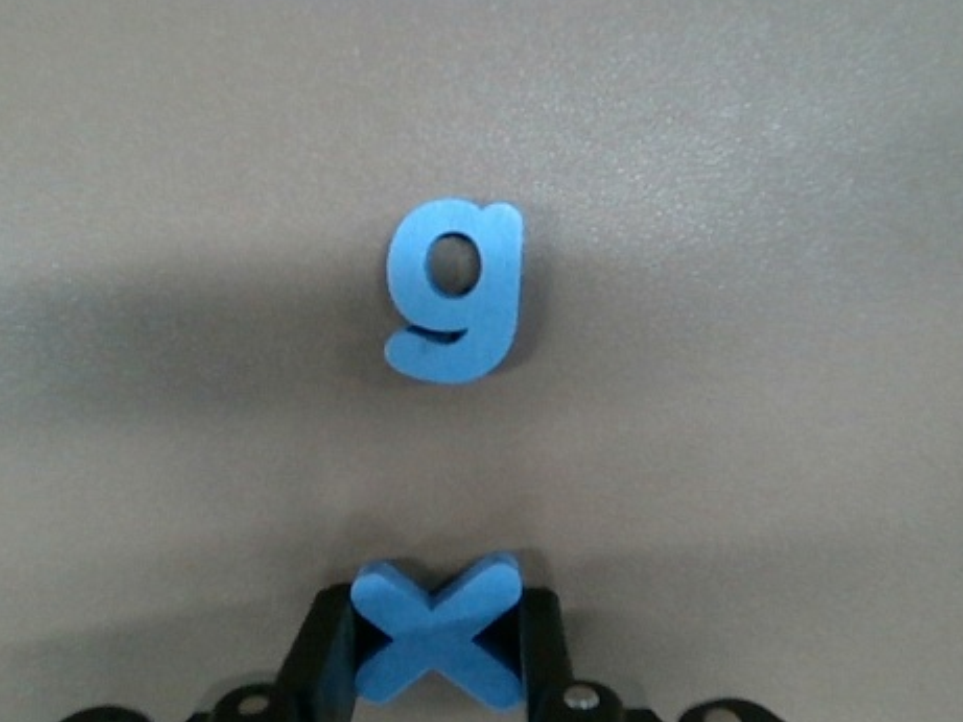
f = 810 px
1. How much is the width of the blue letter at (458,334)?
2.2 cm wide.
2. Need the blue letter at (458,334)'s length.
It's about 3.2 cm long.
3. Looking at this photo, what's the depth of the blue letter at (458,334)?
Approximately 14.4 cm.
